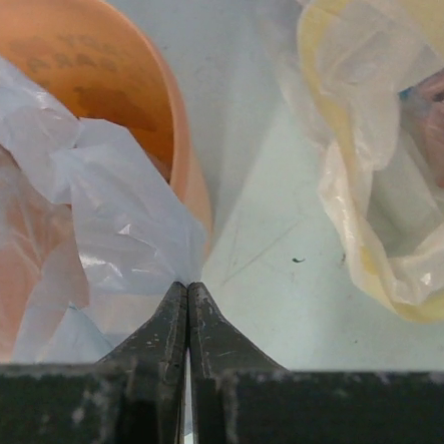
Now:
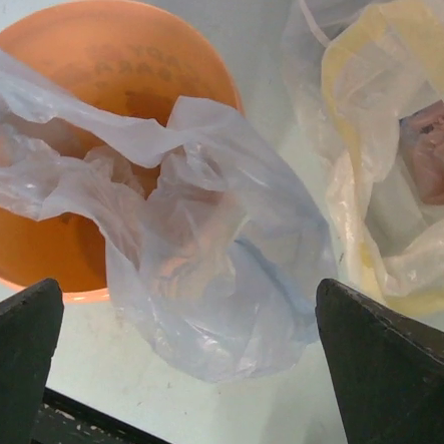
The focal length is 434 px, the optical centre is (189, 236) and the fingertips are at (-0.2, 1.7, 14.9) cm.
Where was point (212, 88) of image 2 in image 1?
[157, 80]
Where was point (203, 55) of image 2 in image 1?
[134, 42]
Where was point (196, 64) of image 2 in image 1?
[134, 52]
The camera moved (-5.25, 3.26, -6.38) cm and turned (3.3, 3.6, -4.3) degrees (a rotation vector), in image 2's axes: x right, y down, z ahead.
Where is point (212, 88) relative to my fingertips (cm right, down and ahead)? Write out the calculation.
In image 1: (157, 80)
Lens distortion: small
Corrected for the turn = (157, 80) rotated by (-3.3, -3.6, 4.3) degrees = (141, 104)
Parallax in x = 141 − 212 = -71 px
Pixels from centre = 141 − 189 = -48 px
Depth = (focal length × move right − pixels from centre × move ahead) ÷ parallax = (434 × (-5.25) − (-48) × (-6.38)) ÷ (-71) = (-2278.5 − 306.24) ÷ (-71) = -2584.74 ÷ (-71) = 36.4 cm
Right of the camera = (x − centre x) × depth ÷ focal length = (212 − 189) × 36.4 ÷ 434 = 1.9 cm
Down from the camera = (y − centre y) × depth ÷ focal length = (88 − 236) × 36.4 ÷ 434 = -12.4 cm
From the fingertips = (right, down, depth) − fingertips = (1.9, -12.4, 36.4) − (-0.2, 1.7, 14.9) = (2.1, -14.1, 21.5) cm
Would the fingertips close on that exact spot? no
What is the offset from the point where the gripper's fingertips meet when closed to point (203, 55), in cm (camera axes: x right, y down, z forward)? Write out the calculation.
In image 1: (134, 42)
Lens distortion: small
Corrected for the turn = (134, 42) rotated by (-3.3, -3.6, 4.3) degrees = (121, 65)
Parallax in x = 121 − 203 = -82 px
Pixels from centre = 121 − 189 = -68 px
Depth = (focal length × move right − pixels from centre × move ahead) ÷ parallax = (434 × (-5.25) − (-68) × (-6.38)) ÷ (-82) = (-2278.5 − 433.84) ÷ (-82) = -2712.34 ÷ (-82) = 33.1 cm
Right of the camera = (x − centre x) × depth ÷ focal length = (203 − 189) × 33.1 ÷ 434 = 1.1 cm
Down from the camera = (y − centre y) × depth ÷ focal length = (55 − 236) × 33.1 ÷ 434 = -13.8 cm
From the fingertips = (right, down, depth) − fingertips = (1.1, -13.8, 33.1) − (-0.2, 1.7, 14.9) = (1.3, -15.5, 18.2) cm
Would the fingertips close on that exact spot? no
